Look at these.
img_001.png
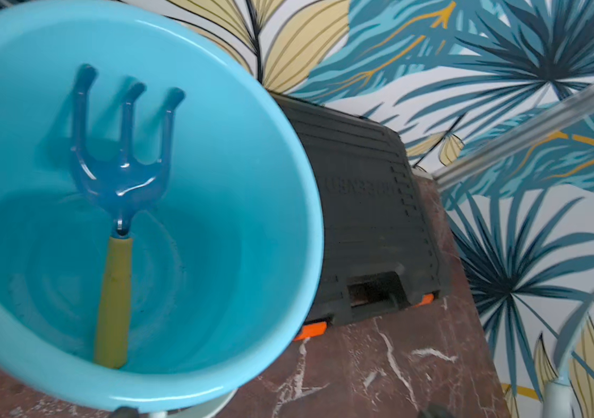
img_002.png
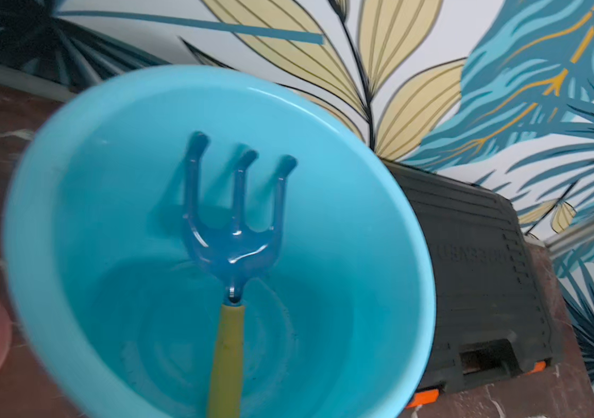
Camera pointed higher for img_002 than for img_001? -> yes
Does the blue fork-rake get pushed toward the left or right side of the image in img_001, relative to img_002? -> left
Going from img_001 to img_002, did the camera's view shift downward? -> no
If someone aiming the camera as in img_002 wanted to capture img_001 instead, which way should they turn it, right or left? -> right
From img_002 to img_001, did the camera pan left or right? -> right
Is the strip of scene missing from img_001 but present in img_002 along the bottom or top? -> top
